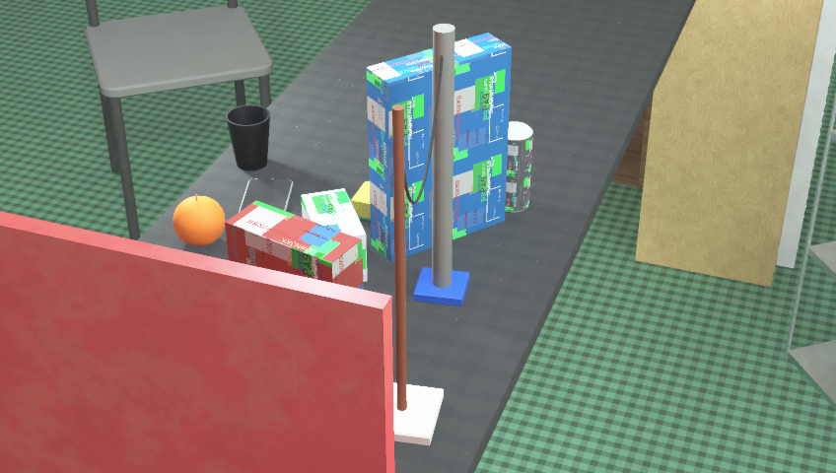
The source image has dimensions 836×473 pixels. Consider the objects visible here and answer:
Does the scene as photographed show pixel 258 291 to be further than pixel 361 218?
No

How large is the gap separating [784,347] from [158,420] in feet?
7.128

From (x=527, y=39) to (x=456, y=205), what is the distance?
2.323 feet

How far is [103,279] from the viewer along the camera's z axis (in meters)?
1.170

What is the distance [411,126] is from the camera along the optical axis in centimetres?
178.5

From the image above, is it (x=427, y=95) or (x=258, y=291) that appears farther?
(x=427, y=95)

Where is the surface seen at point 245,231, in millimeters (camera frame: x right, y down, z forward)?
(-207, -7, 1576)

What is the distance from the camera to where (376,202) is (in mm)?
1868

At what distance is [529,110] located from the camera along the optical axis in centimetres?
227.1

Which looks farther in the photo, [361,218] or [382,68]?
[361,218]

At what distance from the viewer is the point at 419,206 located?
186.4cm

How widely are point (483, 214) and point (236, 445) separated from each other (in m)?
0.800

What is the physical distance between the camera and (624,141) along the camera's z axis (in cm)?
218.3

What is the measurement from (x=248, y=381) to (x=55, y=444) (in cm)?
27.3

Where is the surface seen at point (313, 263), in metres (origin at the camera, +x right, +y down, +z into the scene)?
(-0.123, 0.032, 1.535)

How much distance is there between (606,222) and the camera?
3.564 m

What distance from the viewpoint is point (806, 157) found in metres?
3.195
